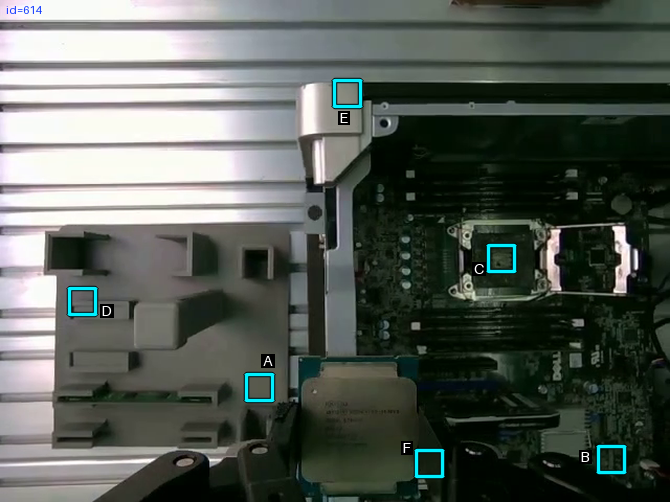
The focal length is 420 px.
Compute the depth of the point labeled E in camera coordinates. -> 232 mm
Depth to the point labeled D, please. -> 378 mm
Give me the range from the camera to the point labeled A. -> 390 mm
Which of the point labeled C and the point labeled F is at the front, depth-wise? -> the point labeled F
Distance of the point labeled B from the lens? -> 385 mm
